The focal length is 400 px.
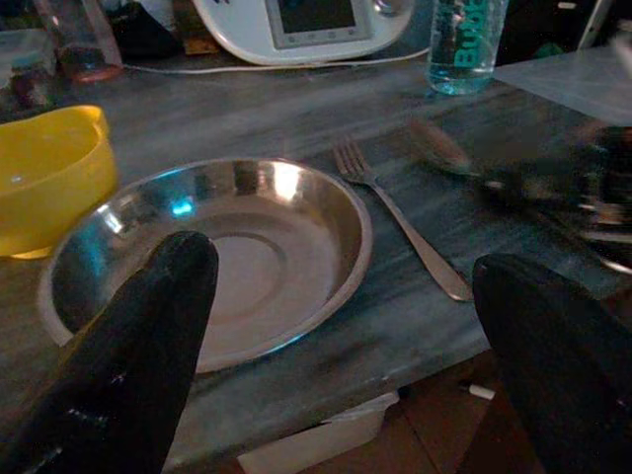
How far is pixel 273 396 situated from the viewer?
164 millimetres

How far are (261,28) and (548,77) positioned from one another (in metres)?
0.334

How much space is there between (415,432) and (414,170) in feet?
2.372

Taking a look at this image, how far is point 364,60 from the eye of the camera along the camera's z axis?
1.652 ft

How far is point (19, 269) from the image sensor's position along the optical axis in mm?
226

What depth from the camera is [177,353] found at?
2.96 inches

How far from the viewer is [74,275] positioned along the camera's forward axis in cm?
19.3

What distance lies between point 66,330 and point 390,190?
20.2cm

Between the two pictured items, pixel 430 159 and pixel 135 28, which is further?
pixel 135 28

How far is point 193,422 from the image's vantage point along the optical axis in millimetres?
156

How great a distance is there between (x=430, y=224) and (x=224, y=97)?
0.292m

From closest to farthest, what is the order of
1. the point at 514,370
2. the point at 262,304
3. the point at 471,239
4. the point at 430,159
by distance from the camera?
the point at 514,370 < the point at 262,304 < the point at 471,239 < the point at 430,159

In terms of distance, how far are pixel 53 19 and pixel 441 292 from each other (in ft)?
1.740

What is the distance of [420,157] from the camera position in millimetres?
310

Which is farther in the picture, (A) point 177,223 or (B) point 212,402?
(A) point 177,223

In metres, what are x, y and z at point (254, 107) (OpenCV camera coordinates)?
(-0.067, -0.131, 0.408)

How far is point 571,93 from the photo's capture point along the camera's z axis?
414 mm

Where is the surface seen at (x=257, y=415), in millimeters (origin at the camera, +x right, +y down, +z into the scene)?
(-25, 72, 158)

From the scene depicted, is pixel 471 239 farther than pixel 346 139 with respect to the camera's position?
No

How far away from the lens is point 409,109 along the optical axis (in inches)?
15.32

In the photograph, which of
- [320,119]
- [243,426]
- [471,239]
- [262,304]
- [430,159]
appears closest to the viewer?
[243,426]

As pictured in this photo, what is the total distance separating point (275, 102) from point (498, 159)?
0.231m

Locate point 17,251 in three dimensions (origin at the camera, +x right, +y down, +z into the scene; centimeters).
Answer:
(-16.1, 0.9, 21.1)
